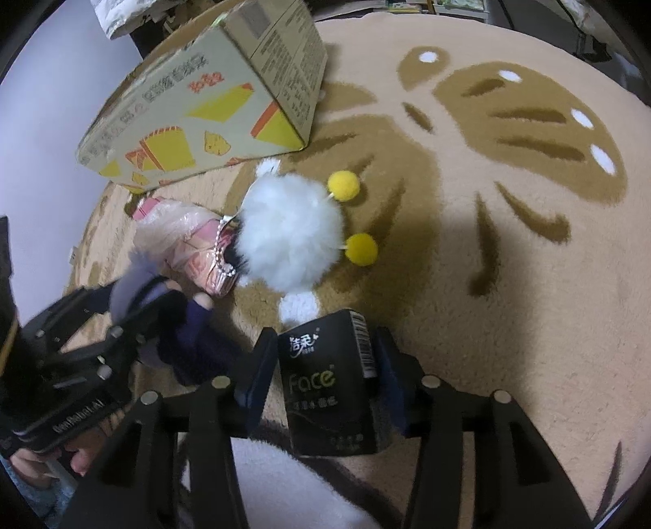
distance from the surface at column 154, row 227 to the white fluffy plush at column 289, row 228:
0.137 meters.
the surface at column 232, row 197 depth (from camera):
0.176 meters.
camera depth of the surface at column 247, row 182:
0.175 meters.
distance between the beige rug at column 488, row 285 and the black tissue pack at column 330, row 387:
0.087 meters.
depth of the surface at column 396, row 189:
0.133 meters.
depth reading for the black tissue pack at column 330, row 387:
0.095 meters.
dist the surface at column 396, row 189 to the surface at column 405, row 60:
0.155 meters.
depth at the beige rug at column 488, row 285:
0.102 meters.
